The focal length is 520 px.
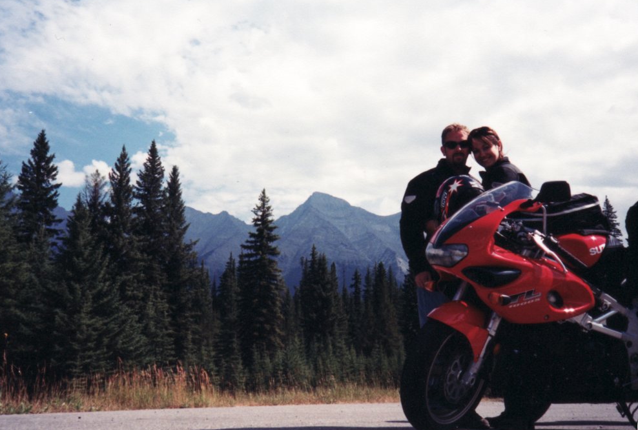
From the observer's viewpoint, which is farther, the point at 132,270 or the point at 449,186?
the point at 132,270

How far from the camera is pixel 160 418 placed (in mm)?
5085

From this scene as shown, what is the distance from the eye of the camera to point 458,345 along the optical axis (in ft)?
10.6

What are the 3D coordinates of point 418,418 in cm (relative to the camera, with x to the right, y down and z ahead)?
(59, 121, 308)

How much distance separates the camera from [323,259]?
71.2m

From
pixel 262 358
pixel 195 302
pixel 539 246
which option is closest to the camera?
pixel 539 246

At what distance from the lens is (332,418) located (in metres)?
5.30

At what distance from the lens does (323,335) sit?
220 ft

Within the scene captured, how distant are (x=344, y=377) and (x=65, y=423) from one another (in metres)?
12.7

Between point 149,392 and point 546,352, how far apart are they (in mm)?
6367

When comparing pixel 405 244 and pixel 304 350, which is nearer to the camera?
pixel 405 244

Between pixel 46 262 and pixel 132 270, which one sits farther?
pixel 132 270

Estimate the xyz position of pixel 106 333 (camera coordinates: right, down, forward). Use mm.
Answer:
(-11281, 6288, 27809)

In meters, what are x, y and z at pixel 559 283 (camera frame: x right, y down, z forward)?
(1.45, 0.41, 3.10)

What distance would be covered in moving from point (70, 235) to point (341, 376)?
17.6 m

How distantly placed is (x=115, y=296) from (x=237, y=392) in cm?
2145

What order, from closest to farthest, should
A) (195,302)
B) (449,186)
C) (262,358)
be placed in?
(449,186) → (262,358) → (195,302)

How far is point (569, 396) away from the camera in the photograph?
3.20m

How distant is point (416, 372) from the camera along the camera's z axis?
120 inches

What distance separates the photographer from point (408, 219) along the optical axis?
14.7ft

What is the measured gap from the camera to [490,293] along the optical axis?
10.1 ft

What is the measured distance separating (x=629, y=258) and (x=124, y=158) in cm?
5022

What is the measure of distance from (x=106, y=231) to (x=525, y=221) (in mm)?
42256
